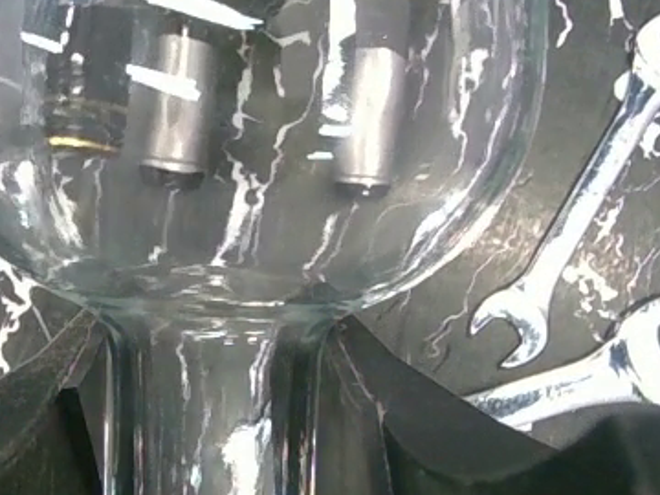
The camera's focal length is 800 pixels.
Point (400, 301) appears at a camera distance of 37 centimeters.
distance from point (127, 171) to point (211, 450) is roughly 4 centimeters
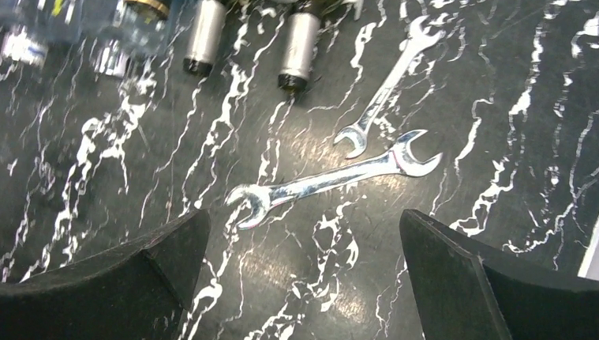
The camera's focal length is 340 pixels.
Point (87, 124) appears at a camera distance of 38 centimeters.
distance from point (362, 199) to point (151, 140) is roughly 23 centimeters
